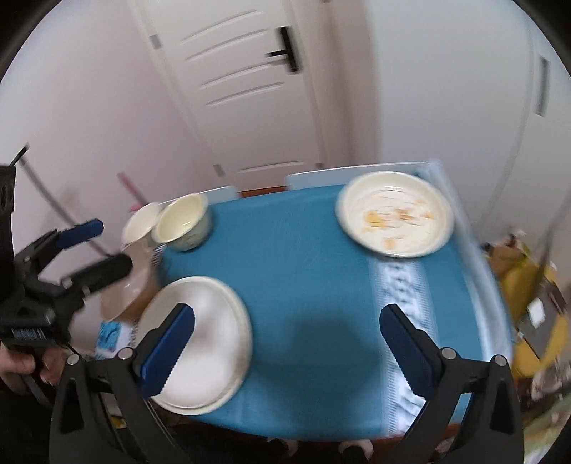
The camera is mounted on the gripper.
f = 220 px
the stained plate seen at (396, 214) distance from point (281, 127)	116 cm
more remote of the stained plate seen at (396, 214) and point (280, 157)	Point (280, 157)
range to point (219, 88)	104 cm
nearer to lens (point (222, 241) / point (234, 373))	Point (234, 373)
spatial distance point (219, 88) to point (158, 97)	37 cm
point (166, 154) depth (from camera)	105 cm
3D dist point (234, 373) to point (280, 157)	142 cm
